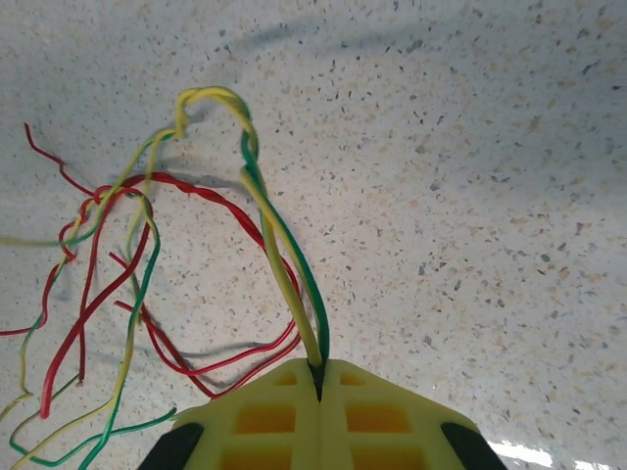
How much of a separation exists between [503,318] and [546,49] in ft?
0.344

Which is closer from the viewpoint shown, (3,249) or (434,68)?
(434,68)

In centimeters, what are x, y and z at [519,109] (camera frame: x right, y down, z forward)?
(7.9, -5.0, 14.7)

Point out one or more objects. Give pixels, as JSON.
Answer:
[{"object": "doubled yellow-green cable", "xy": [275, 257]}]

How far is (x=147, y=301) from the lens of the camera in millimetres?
254

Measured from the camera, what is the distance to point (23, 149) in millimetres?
310

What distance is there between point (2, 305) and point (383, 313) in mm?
359

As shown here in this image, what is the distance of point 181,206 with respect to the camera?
233 mm

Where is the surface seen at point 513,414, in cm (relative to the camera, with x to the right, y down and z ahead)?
(8.2, 7.2, 15.6)

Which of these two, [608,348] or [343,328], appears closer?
[608,348]

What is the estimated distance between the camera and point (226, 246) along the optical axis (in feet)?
0.719

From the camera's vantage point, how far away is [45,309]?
312 millimetres

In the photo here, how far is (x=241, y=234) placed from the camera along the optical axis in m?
0.214

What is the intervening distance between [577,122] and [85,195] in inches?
11.69

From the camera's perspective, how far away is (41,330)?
318 mm

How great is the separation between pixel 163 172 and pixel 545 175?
20.5 cm

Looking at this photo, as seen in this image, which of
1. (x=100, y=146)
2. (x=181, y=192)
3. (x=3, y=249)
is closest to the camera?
(x=181, y=192)

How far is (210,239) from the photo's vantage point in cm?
22.5
